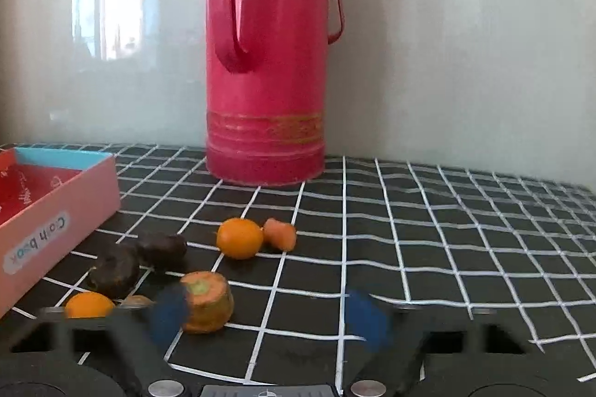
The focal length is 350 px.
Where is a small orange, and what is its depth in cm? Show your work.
Pixel: (238, 236)
Opposite edges: (216, 238), (262, 238)
Apparent size = 262 - 216 = 46 px
True size: about 3.3 cm
Depth = focal length * true size / apparent size = 350 * 3.3 / 46 = 25.1 cm
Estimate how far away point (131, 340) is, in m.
0.073
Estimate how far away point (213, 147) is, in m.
0.394
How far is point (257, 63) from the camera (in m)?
0.326
